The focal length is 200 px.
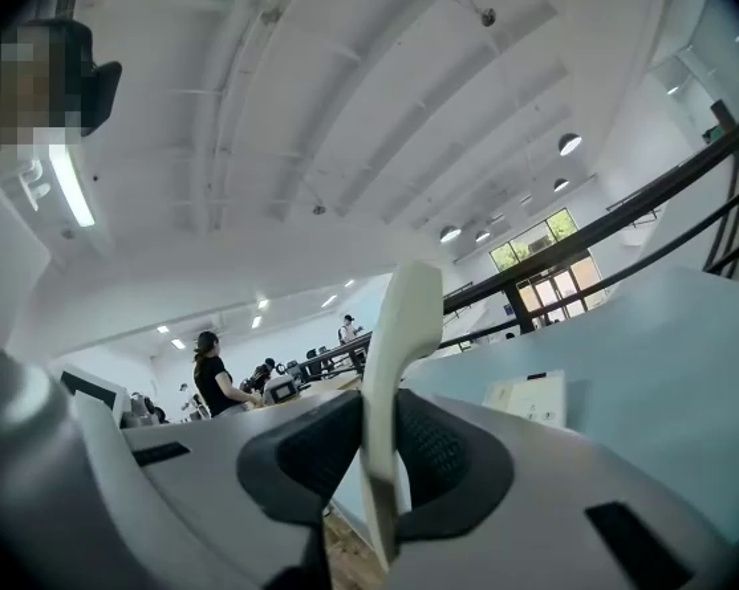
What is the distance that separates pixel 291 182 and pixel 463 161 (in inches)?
148.56

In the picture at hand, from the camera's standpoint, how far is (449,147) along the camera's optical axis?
350.5 centimetres

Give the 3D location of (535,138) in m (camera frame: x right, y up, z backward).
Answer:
(4.004, 3.854, -3.187)

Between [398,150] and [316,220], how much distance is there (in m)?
2.226

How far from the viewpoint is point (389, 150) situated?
10.567 feet

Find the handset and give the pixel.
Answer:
[406,320]

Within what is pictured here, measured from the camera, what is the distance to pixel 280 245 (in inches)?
144.10

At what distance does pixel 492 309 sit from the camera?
24.220ft

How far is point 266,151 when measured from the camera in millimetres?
2310

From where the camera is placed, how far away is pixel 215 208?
2503mm

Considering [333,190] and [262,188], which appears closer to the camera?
[262,188]

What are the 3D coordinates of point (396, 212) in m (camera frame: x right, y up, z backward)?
(0.694, 2.205, -5.089)

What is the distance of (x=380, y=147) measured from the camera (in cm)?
315.2

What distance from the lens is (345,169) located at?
3384mm

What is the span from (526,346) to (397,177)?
4444 millimetres

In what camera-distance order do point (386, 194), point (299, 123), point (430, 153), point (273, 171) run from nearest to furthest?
1. point (299, 123)
2. point (273, 171)
3. point (430, 153)
4. point (386, 194)

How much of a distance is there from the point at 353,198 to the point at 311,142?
173.3 cm

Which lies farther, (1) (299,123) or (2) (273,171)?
(2) (273,171)
